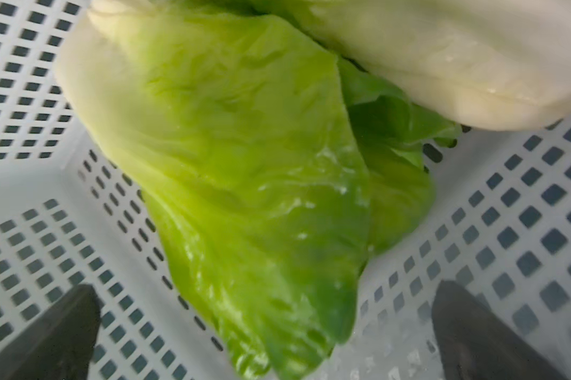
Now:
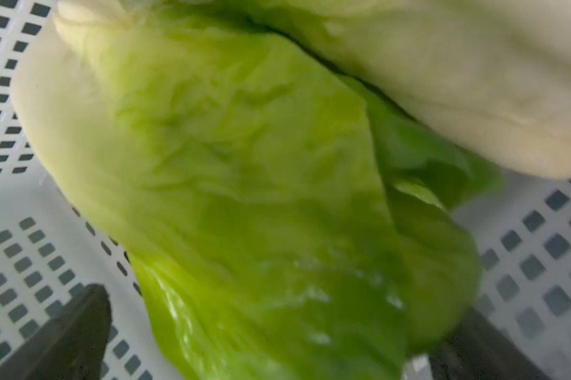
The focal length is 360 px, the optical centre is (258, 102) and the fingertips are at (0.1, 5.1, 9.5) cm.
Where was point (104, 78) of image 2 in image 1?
[133, 57]
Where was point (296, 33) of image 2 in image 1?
[289, 16]
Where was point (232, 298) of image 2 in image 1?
[238, 220]
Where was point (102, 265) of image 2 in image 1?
[118, 242]
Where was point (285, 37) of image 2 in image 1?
[279, 17]
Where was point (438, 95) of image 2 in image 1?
[400, 63]
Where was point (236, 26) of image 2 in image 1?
[241, 13]
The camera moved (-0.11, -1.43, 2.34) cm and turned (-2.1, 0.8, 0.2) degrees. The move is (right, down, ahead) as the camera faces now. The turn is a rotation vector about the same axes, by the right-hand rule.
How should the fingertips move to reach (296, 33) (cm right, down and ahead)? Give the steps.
Match in image 1: (289, 16)
Lens distortion: small
With the camera's turn undone = (289, 16) rotated by (2.1, -0.8, -0.2) degrees = (284, 2)
Disparity in y = 2 - 33 = -31 px
Pixels from centre = 2 - 102 = -100 px
Depth = (focal length * move down - pixels from centre * move ahead) / disparity = (360 * (-1.43) - (-100) * 2.34) / (-31) = (-514.8 - (-234)) / (-31) = -280.8 / (-31) = 9.1 cm
Right of the camera = (x - centre x) * depth / focal length = (296 - 258) * 9.1 / 360 = 1.0 cm
Down from the camera = (y - centre y) * depth / focal length = (33 - 102) * 9.1 / 360 = -1.7 cm
From the fingertips = (right, down, depth) - fingertips = (1.0, -1.7, 9.1) - (0.1, 5.1, 9.5) = (0.9, -6.8, -0.4) cm
Between the fingers? no
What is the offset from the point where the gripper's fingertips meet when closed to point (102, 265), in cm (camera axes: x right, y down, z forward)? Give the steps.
Match in image 1: (118, 242)
Lens distortion: small
With the camera's turn undone = (118, 242) rotated by (2.1, -0.8, -0.2) degrees = (115, 228)
Disparity in y = 228 - 265 = -37 px
Pixels from centre = 228 - 102 = 126 px
Depth = (focal length * move down - pixels from centre * move ahead) / disparity = (360 * (-1.43) - 126 * 2.34) / (-37) = (-514.8 - 294.84) / (-37) = -809.64 / (-37) = 21.9 cm
Right of the camera ≈ -9.6 cm
Down from the camera ≈ 9.3 cm
From the fingertips = (right, down, depth) - fingertips = (-9.6, 9.3, 21.9) - (0.1, 5.1, 9.5) = (-9.7, 4.2, 12.4) cm
Between the fingers? no
